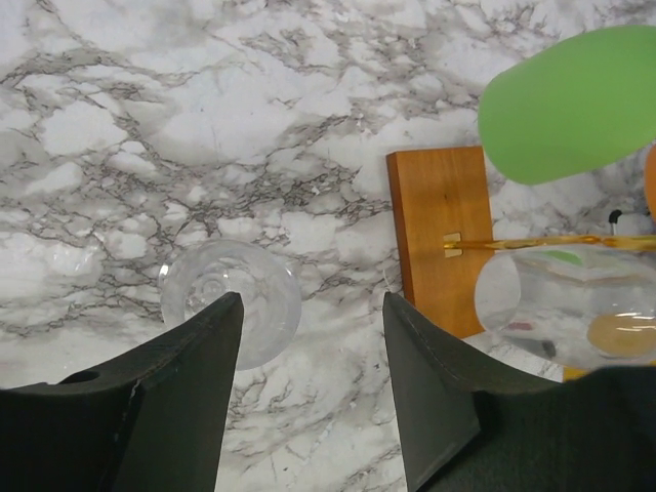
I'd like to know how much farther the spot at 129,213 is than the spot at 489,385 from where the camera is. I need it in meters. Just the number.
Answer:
0.264
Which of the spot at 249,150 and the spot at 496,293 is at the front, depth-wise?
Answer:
spot at 496,293
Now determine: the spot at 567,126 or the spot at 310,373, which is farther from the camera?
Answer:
spot at 310,373
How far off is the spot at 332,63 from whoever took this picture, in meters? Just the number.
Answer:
0.403
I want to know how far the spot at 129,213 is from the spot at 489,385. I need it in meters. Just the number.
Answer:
0.331
